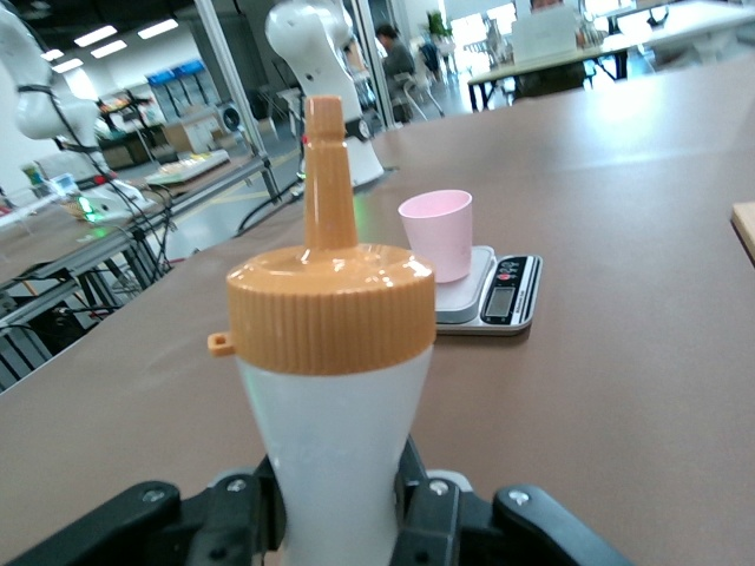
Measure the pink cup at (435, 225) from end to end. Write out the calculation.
Actual size ≈ 10.2 cm
Endpoints: (434, 191), (438, 282)
Apparent size = √((438 - 434)² + (282 - 191)²) = 91 px
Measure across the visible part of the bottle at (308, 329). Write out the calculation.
Actual size ≈ 4.8 cm
Endpoints: (230, 315), (429, 353)
Apparent size = √((429 - 230)² + (353 - 315)²) = 203 px
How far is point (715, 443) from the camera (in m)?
0.297
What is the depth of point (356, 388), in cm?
10.1
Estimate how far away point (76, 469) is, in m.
0.435
